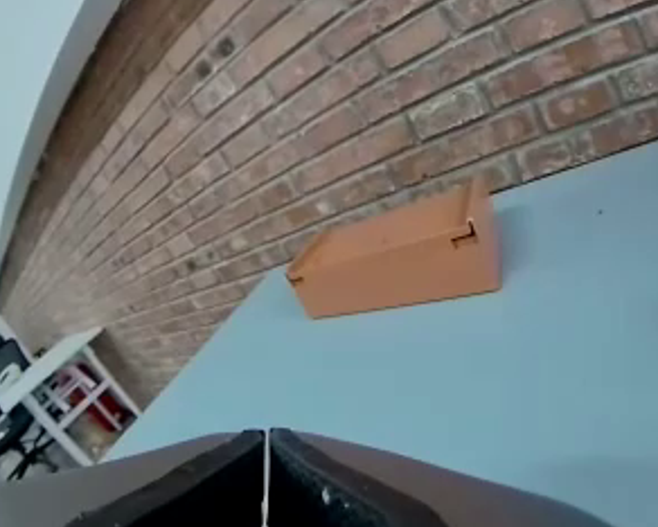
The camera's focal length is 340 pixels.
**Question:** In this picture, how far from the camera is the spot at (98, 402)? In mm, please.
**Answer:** ~1799mm

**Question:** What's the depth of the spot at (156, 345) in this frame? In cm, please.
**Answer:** ~124.2cm

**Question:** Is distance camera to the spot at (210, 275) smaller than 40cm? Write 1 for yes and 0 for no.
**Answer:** 0

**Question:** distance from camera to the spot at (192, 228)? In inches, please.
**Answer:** ~31.8in

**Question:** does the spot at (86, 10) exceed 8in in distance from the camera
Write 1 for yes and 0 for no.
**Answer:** 1

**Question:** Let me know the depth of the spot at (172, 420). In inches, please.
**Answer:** ~15.5in

